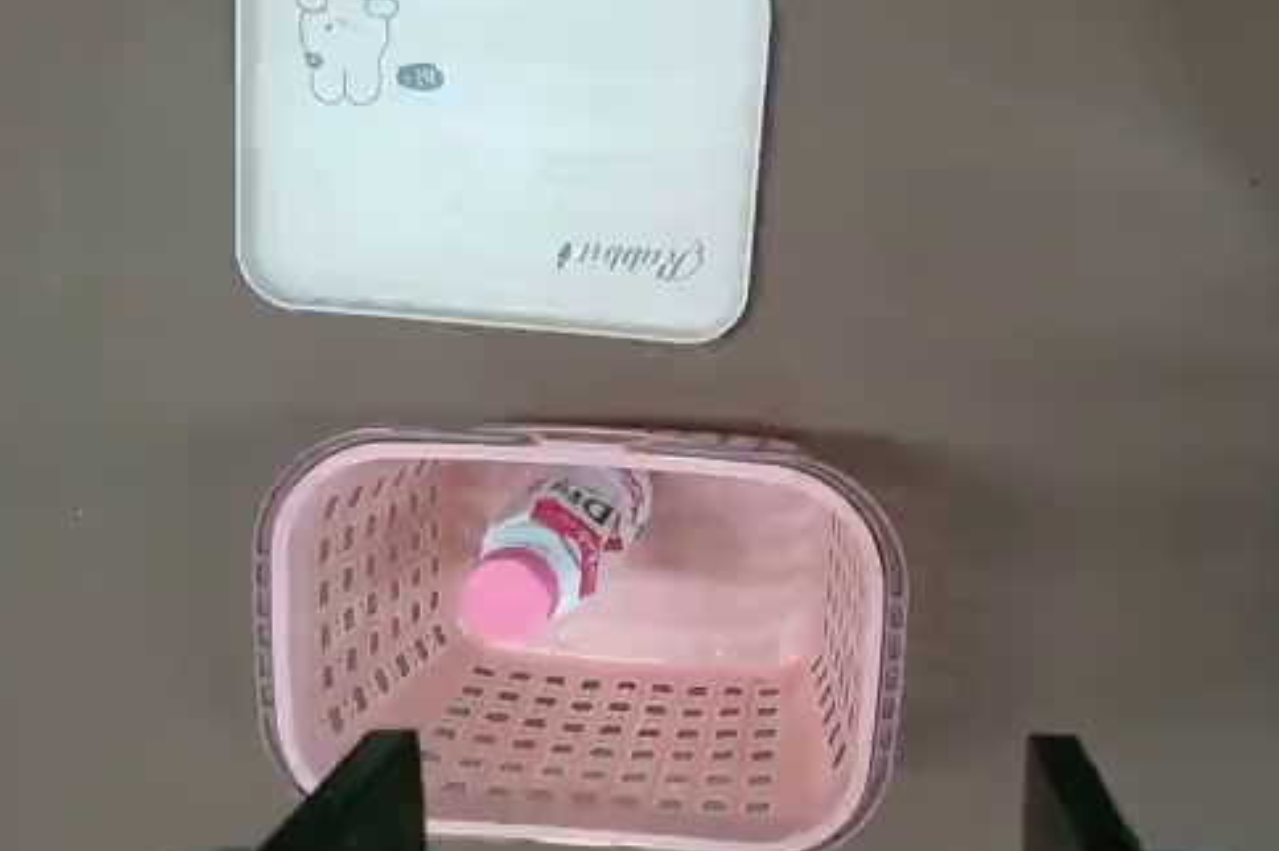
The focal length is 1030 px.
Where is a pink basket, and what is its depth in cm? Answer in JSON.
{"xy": [706, 712], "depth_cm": 61.6}
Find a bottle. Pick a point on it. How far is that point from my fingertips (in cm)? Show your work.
Where the fingertips would meet: at (729, 749), depth ≈ 15.6 cm
Bottle: at (543, 561), depth ≈ 44.7 cm
Ahead = object depth - fingertip depth = 44.7 - 15.6 = 29.1 cm
Right of the fingertips ≈ -9.7 cm
Down from the fingertips ≈ 1.3 cm
Total distance = √(ahead² + right² + down²) = √(29.1² + (-9.7)² + 1.3²) = 30.7 cm
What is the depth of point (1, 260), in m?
0.622
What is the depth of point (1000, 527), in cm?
63.2
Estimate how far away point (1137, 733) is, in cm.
65.2
